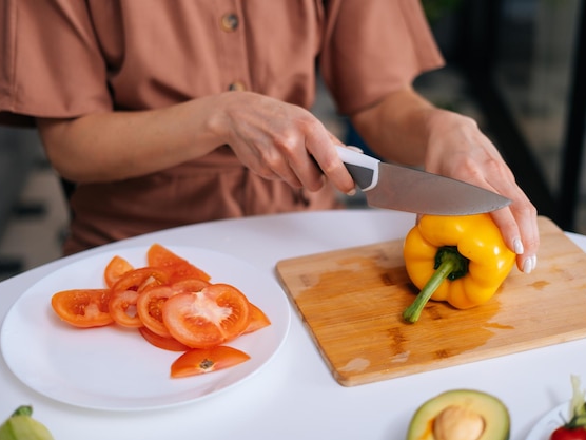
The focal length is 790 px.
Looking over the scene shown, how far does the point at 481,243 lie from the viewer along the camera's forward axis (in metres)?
0.98

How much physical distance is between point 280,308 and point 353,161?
214 millimetres

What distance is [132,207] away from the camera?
4.54 feet

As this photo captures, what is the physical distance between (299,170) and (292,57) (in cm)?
39

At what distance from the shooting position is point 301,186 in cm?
110

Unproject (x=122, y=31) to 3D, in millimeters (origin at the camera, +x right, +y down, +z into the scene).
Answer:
(-274, -304, 1272)

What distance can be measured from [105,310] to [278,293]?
8.5 inches

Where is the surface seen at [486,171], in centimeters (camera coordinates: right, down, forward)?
(26, -7, 107)

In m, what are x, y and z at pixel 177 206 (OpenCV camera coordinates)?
(-0.20, -0.02, 1.39)

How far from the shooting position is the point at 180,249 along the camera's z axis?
43.7 inches

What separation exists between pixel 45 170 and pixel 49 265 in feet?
7.13

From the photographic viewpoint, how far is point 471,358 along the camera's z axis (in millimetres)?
913

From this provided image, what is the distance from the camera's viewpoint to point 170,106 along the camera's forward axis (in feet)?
4.23

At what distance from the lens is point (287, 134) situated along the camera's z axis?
3.39ft

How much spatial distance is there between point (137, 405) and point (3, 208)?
6.55 ft

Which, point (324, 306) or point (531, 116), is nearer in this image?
point (324, 306)

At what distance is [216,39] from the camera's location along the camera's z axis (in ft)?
4.31

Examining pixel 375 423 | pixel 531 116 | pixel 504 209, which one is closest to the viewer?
pixel 375 423

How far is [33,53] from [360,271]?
2.03ft

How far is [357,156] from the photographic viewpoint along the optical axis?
103 centimetres

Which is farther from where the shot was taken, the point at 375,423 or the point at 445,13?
the point at 445,13

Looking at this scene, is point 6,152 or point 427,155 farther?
point 6,152

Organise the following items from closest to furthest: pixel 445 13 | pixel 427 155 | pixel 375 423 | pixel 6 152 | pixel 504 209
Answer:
pixel 375 423
pixel 504 209
pixel 427 155
pixel 6 152
pixel 445 13
